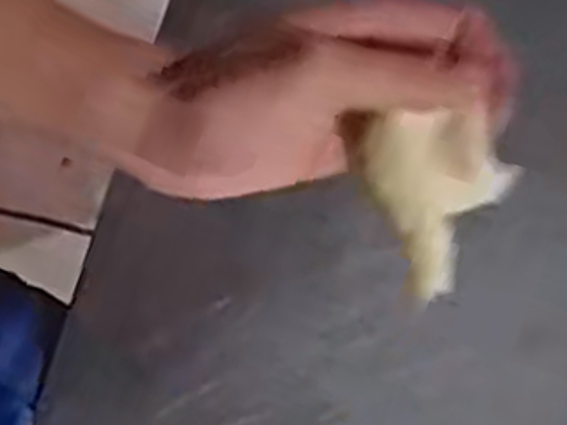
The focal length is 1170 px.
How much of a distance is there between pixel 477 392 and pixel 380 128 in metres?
0.213

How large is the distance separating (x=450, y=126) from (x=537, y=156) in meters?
0.232

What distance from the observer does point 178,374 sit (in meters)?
0.566

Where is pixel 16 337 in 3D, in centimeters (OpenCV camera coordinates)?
(-12.5, 5.9, 54.4)

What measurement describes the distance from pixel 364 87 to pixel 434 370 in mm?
225

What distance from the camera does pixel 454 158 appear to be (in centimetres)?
41.7

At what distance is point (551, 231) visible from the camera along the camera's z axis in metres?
0.608

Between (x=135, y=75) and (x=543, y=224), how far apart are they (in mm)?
283

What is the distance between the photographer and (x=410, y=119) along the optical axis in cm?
40.8

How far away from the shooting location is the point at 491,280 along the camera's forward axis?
596mm

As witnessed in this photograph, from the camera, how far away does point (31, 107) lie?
1.351 feet

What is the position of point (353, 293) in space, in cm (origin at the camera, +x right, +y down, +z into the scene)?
(3.4, 4.0, 57.9)

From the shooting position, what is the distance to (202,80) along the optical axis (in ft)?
1.285

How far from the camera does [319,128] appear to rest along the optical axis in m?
0.413

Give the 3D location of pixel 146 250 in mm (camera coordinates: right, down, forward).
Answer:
(-66, 18, 561)

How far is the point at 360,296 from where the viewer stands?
580mm
